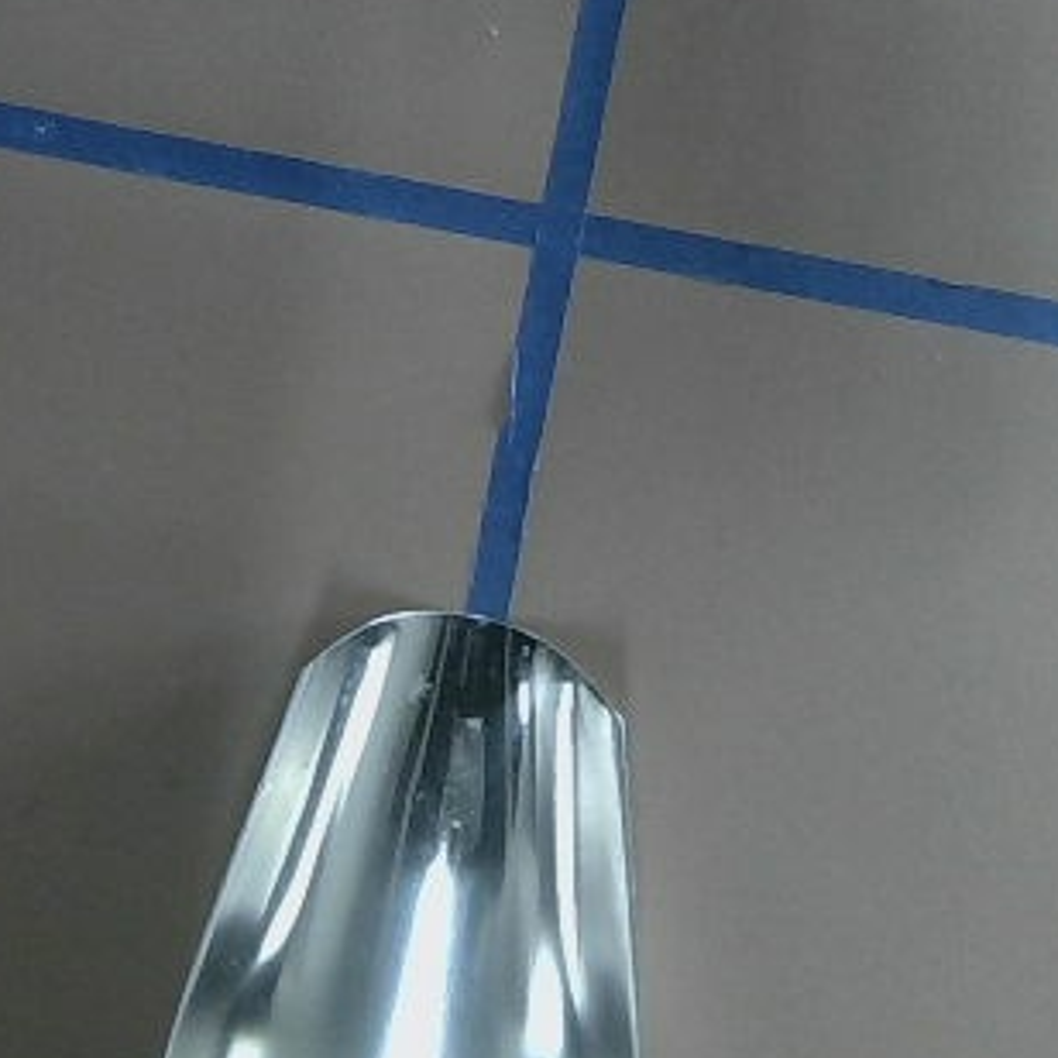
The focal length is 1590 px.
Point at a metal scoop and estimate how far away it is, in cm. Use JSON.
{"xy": [407, 1032], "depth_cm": 33.1}
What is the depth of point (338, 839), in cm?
33.7
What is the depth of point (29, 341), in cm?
35.5
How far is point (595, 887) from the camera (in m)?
0.344
